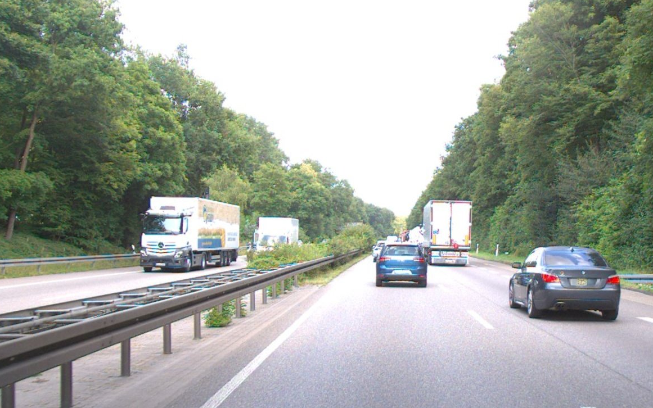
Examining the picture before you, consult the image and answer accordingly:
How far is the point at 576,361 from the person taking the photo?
1150 centimetres

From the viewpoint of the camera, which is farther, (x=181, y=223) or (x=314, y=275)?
(x=181, y=223)

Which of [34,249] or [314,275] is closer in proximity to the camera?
[314,275]

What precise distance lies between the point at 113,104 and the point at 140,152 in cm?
681

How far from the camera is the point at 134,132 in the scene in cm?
5915

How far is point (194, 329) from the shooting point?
1673cm

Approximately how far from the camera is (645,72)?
119 feet

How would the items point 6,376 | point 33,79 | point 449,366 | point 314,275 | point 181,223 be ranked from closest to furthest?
point 6,376 → point 449,366 → point 314,275 → point 33,79 → point 181,223

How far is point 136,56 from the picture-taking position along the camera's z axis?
218 feet

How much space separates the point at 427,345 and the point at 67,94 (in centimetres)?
4499

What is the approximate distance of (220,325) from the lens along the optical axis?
54.6ft

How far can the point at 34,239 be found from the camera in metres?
53.5

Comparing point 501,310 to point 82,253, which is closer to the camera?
point 501,310

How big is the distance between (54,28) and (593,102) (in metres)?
31.5

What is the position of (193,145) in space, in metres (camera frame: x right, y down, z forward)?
(-11.17, -4.66, 78.33)

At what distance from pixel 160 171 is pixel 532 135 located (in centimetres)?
2678

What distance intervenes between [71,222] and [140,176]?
622cm

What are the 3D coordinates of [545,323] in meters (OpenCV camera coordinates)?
(4.18, 2.18, 17.00)

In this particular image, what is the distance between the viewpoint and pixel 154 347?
13.9 metres

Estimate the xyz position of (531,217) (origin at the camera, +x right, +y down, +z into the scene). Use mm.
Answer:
(15686, 967, 68663)

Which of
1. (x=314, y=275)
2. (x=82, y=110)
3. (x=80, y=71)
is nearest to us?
(x=314, y=275)

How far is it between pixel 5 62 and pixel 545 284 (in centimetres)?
3100

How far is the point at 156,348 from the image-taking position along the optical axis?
1382 centimetres
